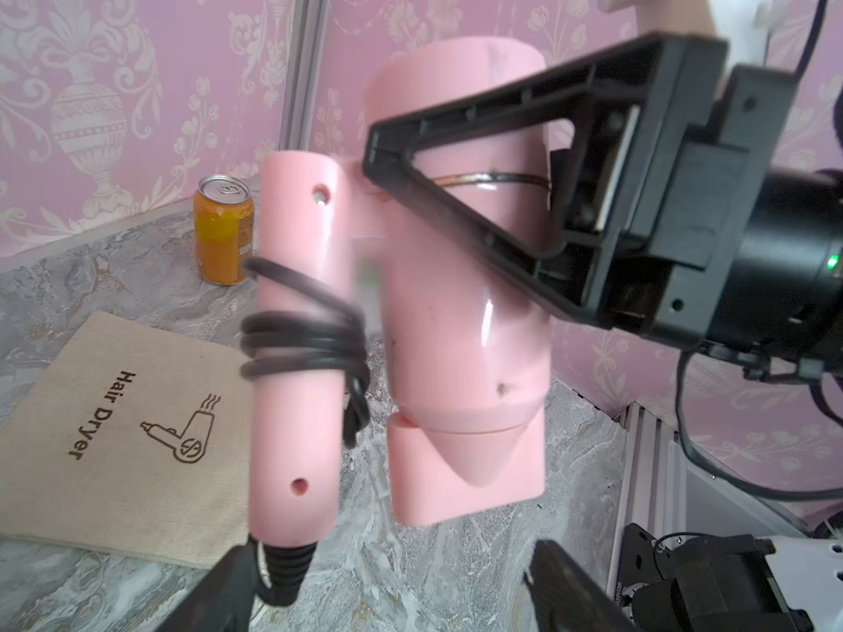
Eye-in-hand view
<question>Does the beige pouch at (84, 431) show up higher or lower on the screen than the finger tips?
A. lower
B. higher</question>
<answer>B.</answer>
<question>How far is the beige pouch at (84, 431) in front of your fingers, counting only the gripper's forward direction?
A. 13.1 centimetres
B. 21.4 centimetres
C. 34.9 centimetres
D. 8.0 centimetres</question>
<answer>B.</answer>
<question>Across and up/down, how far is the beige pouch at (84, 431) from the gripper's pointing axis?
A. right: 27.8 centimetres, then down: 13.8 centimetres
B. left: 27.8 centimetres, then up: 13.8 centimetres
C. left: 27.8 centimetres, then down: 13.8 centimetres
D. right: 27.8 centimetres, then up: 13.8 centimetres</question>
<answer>C.</answer>
